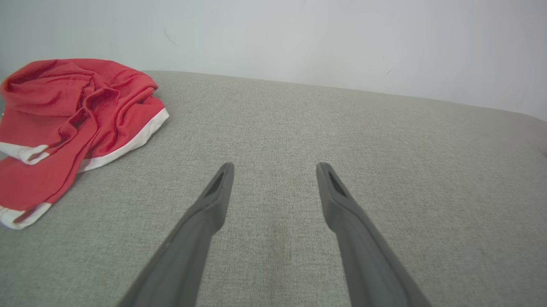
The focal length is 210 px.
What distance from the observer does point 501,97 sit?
1.957 ft

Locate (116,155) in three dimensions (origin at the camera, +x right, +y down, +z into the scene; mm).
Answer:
(-144, 6, 188)

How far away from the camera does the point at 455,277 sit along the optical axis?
0.152 meters

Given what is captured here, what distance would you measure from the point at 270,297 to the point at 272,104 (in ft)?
0.746

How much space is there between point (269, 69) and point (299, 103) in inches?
10.38

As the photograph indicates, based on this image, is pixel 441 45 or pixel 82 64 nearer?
pixel 82 64

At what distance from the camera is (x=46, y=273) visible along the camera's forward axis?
12.6cm

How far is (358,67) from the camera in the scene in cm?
53.3

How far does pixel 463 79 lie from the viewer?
22.05 inches

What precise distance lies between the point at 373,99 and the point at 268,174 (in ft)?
0.879

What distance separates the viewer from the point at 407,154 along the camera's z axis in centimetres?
24.0

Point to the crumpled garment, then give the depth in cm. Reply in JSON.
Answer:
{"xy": [72, 115], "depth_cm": 19.6}

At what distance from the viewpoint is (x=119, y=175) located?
0.593 feet

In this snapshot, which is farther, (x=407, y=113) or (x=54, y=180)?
(x=407, y=113)

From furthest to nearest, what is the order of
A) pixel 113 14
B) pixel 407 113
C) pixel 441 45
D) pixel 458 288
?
pixel 441 45 > pixel 113 14 > pixel 407 113 > pixel 458 288

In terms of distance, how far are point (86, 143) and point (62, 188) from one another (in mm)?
41

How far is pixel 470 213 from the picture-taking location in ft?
0.627

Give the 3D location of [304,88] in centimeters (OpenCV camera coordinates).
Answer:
(5.4, -10.6, 36.5)
